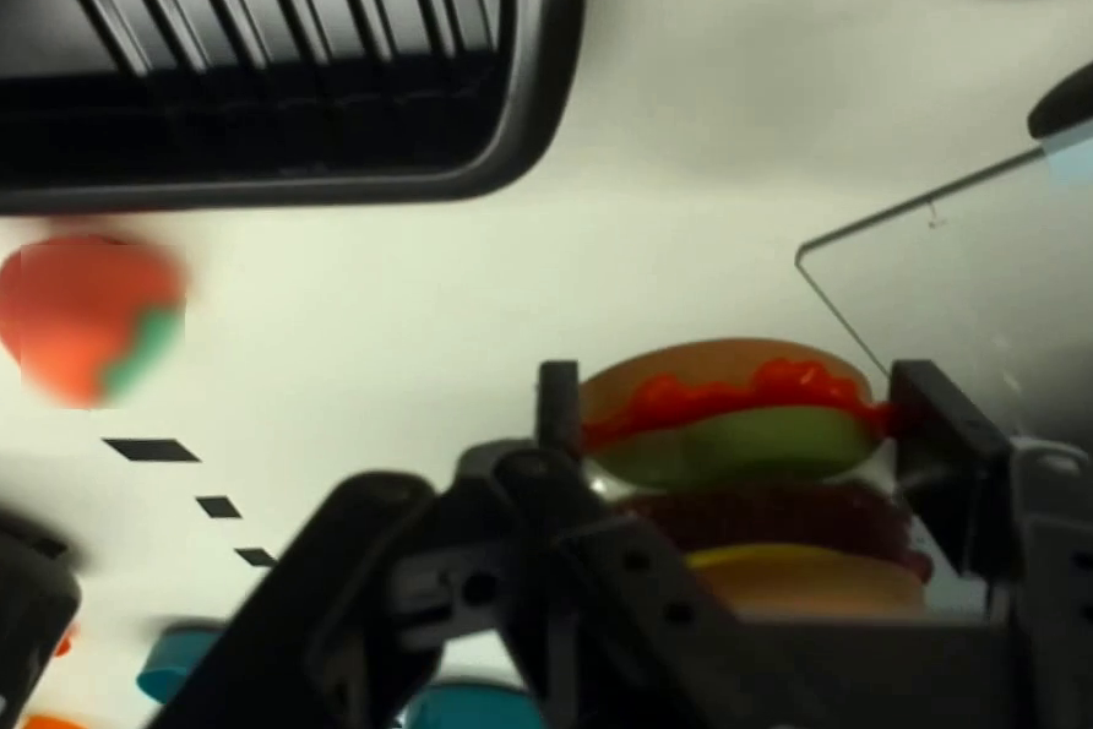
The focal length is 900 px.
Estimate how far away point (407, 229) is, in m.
0.280
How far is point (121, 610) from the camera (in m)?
0.562
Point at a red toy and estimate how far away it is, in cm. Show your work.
Location: (86, 308)
Opposite edges: (22, 373), (144, 238)
Size in pixels = √((144 - 22)² + (373 - 238)²) = 182 px
True size ≈ 5.5 cm
Distance = focal length × true size / size in pixels = 900 × 5.5 / 182 = 27.2 cm
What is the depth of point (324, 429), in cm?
37.2
